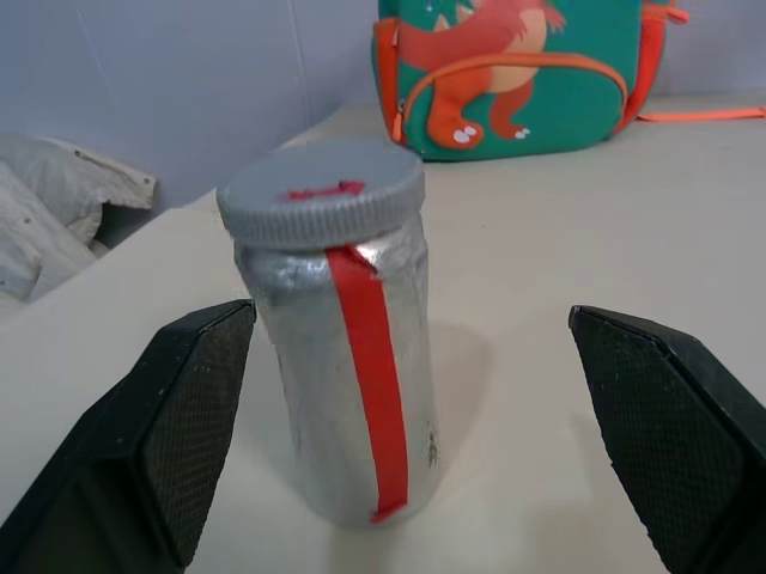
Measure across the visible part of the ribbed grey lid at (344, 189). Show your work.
Physical span ≈ 4.6 cm
Edge pixels: (220, 211), (423, 176)
Apparent span = √((423 − 220)² + (211 − 176)²) = 206 px
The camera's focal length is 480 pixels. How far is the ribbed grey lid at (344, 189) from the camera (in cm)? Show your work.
Depth = focal length × physical span ÷ apparent span = 480 × 4.6 ÷ 206 = 10.7 cm
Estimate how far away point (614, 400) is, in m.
0.086
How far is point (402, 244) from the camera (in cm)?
10.5
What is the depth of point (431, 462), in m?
0.152
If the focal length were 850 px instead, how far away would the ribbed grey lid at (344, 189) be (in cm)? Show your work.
Depth = focal length × physical span ÷ apparent span = 850 × 4.6 ÷ 206 = 19.0 cm
